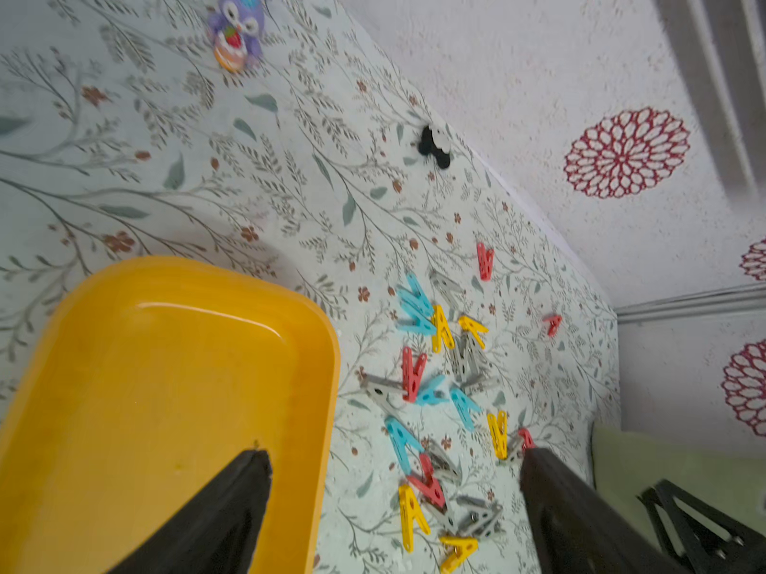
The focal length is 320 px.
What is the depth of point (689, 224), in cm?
59.5
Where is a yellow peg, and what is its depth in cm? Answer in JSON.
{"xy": [411, 513], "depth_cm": 32.0}
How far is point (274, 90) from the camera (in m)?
0.319
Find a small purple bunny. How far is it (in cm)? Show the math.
Position in the image: (236, 25)
Edges: (209, 36), (260, 36)
Apparent size = 260 - 209 = 51 px
True size ≈ 4.3 cm
Depth = focal length * true size / apparent size = 320 * 4.3 / 51 = 27.0 cm
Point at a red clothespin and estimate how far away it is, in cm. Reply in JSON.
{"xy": [485, 254], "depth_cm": 48.0}
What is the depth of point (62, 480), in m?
0.182
